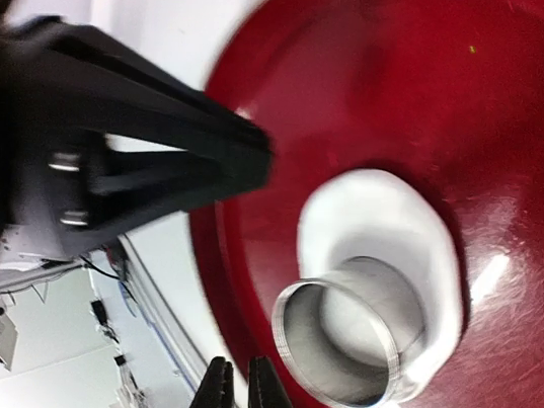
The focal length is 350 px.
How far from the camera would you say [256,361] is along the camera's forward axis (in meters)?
0.085

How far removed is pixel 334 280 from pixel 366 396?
0.211ft

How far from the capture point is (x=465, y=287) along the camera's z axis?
0.135 m

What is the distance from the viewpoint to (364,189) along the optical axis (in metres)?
0.157

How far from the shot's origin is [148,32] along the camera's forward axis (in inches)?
12.47

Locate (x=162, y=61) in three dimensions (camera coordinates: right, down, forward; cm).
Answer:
(-10.3, -13.6, 30.3)

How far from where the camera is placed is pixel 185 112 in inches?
3.73

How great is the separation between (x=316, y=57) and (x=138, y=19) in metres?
0.269

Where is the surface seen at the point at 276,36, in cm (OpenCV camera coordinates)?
(0.3, -9.4, 18.1)

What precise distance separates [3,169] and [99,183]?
4.0cm

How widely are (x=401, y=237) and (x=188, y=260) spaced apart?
0.250 m

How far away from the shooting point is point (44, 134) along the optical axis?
7.5 cm

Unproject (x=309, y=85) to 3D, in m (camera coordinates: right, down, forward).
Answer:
(0.021, -0.063, 0.178)

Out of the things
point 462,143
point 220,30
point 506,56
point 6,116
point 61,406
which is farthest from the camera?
point 61,406

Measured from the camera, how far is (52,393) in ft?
4.772

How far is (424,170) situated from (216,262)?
18.9cm

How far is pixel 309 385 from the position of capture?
0.565 ft

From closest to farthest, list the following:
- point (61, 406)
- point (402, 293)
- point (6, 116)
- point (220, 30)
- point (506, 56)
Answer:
point (6, 116) < point (506, 56) < point (402, 293) < point (220, 30) < point (61, 406)

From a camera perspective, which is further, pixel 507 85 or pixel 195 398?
pixel 507 85

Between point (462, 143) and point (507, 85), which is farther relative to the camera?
point (462, 143)

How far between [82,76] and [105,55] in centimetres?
2.1

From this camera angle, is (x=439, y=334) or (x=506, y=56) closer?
(x=506, y=56)

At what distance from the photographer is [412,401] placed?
0.542ft
